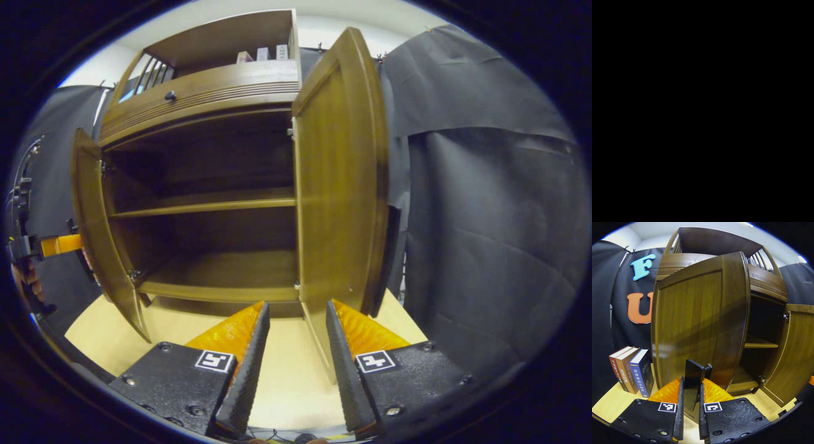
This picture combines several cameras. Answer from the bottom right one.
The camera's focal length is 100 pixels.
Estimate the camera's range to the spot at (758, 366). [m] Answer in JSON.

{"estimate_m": 0.499}

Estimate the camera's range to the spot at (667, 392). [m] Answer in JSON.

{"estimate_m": 0.087}

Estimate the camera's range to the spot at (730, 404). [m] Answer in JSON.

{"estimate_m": 0.062}

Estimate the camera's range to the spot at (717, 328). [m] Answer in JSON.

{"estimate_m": 0.133}

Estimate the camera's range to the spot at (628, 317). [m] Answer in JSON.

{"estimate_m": 0.608}

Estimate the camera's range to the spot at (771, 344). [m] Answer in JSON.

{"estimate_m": 0.362}

